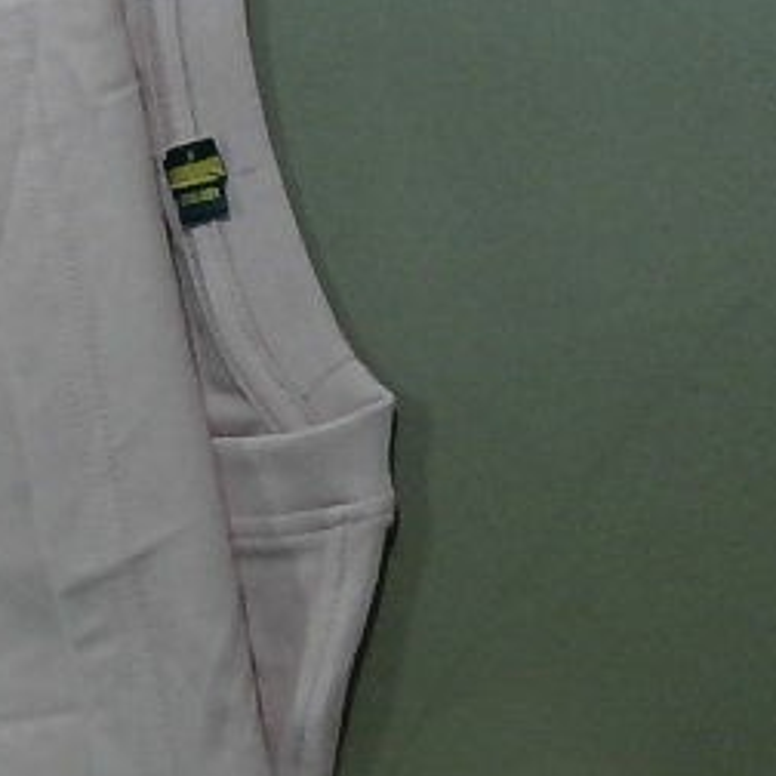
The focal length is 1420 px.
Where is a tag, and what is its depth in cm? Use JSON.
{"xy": [195, 170], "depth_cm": 30.3}
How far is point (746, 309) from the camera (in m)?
0.273
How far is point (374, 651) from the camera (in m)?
0.283
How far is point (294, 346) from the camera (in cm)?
29.5
